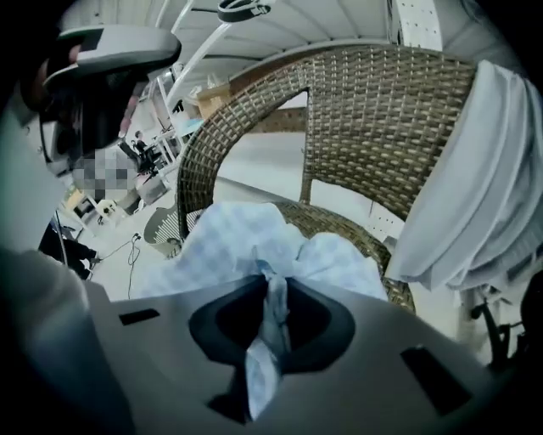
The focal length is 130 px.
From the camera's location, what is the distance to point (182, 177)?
0.22 metres

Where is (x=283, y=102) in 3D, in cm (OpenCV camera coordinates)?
(1.5, -22.5, 20.8)

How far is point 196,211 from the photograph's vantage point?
25.2 centimetres

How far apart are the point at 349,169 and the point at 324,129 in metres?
0.09

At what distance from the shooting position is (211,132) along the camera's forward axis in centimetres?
21.8

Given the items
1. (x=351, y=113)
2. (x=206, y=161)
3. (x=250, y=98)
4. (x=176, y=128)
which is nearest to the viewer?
(x=351, y=113)

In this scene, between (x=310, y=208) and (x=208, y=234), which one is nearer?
(x=208, y=234)

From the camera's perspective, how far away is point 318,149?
0.23m

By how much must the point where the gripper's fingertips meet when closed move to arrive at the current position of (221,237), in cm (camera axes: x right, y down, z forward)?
(-4.5, -3.2, 0.6)

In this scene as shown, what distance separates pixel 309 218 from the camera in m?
0.26

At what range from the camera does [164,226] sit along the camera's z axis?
0.56 meters

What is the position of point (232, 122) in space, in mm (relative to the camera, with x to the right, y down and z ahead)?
(-90, -186, 219)

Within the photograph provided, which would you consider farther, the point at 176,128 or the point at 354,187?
the point at 176,128

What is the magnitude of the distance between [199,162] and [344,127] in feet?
0.94

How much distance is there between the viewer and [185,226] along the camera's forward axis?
23.4cm

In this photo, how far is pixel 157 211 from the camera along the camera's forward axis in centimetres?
55.3

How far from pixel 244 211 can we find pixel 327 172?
19.4cm

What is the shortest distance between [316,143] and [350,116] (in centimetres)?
7.9

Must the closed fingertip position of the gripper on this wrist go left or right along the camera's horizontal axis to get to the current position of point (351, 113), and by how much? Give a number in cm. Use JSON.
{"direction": "right", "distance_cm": 13.4}

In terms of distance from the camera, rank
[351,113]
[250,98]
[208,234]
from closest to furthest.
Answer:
[208,234] → [351,113] → [250,98]

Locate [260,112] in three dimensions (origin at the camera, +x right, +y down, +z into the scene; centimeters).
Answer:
(-3.1, -20.6, 21.7)

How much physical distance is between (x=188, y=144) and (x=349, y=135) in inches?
12.01

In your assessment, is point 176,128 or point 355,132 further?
point 176,128

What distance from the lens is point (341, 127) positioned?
185mm

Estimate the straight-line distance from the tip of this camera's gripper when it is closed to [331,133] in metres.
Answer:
0.25

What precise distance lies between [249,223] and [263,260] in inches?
1.42
